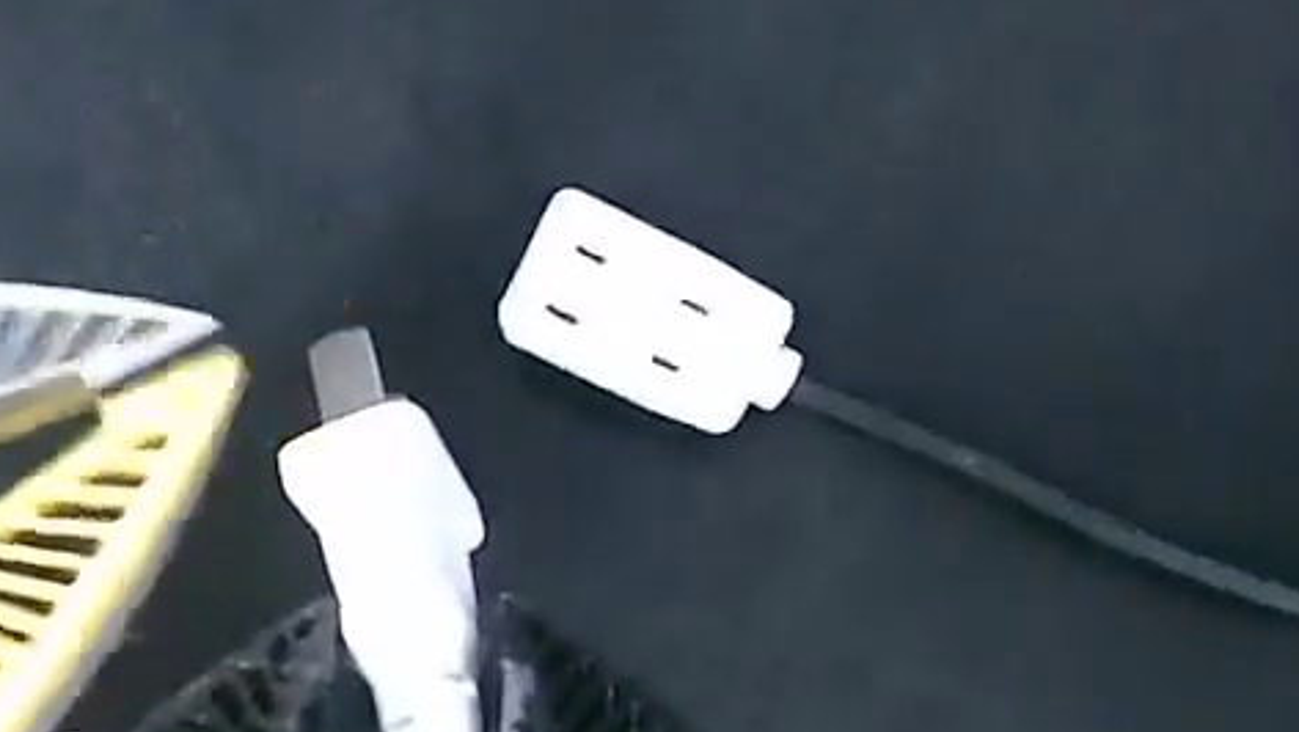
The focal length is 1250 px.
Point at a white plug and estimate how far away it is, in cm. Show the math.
Position in the image: (620, 304)
Edges: (523, 256), (790, 386)
Size in pixels = sqrt((790 - 523)^2 + (386 - 256)^2) = 297 px
Real size ≈ 5.4 cm
Depth = focal length * real size / size in pixels = 1250 * 5.4 / 297 = 22.7 cm
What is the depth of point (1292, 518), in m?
0.245
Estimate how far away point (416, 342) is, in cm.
24.4
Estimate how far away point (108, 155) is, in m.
0.238
